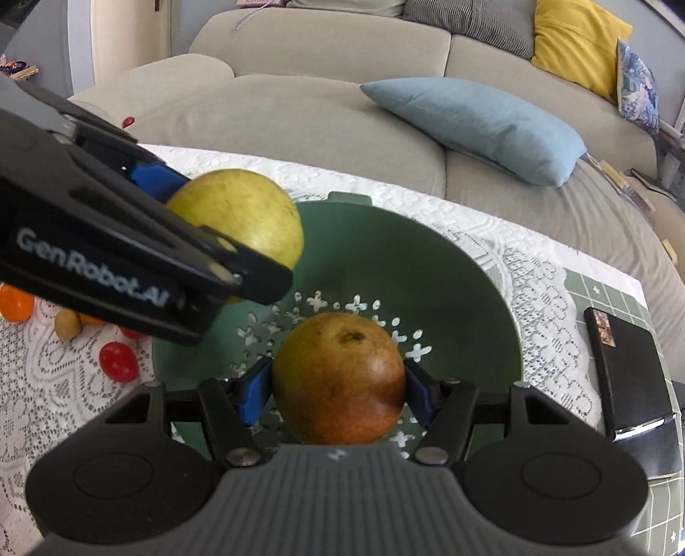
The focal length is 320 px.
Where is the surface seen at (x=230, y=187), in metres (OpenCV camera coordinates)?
(-0.044, -0.041, 0.121)

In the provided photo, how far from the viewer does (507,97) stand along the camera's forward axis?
1.656 ft

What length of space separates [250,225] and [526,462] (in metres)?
0.118

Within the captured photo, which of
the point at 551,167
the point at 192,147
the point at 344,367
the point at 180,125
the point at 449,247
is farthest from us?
the point at 180,125

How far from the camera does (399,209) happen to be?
38.0cm

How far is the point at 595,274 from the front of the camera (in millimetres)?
361

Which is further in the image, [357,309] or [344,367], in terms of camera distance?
[357,309]

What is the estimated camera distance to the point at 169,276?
0.061 meters

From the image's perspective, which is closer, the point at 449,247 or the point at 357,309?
the point at 449,247

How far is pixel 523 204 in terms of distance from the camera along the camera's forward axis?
465mm

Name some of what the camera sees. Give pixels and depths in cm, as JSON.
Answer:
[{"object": "yellow pear", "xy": [253, 223], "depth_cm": 12.2}, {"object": "sofa", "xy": [285, 117], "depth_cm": 55.3}]

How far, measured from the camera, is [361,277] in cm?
24.8

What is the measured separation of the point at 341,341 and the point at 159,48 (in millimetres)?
3187

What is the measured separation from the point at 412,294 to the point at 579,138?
28.59 inches

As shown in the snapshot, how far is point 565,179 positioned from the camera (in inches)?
16.68

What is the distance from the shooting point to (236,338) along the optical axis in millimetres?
219

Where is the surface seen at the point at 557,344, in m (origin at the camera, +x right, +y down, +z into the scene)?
(0.220, 0.056, 0.264)

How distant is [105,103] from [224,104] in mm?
360
